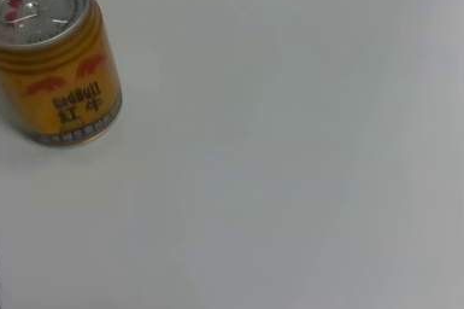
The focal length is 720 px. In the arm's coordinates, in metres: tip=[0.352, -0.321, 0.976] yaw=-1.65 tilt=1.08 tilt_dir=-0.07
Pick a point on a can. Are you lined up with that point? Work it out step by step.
Can: pixel (50, 52)
Spot straight below the gripper: below the image
Gap right in the image ≈ -0.113 m
Gap up in the image ≈ 0.198 m
Image right, in the arm's axes = (cos(yaw), sin(yaw)) = (cos(-1.65), sin(-1.65)) = (-0.079, -0.997)
Image up, in the arm's axes = (-sin(yaw), cos(yaw)) = (0.997, -0.079)
Move = gap right × image right + gap up × image up = -0.113 × (-0.079, -0.997) + 0.198 × (0.997, -0.079) = (0.206, 0.097) m
Goal = tip + move = (0.352, -0.321) + (0.206, 0.097) = (0.558, -0.224) m
Length of the move = √(0.206² + 0.097²) = 0.228 m
Lined up (within 0.02 m)? 0.228 ≥ 0.02, so no
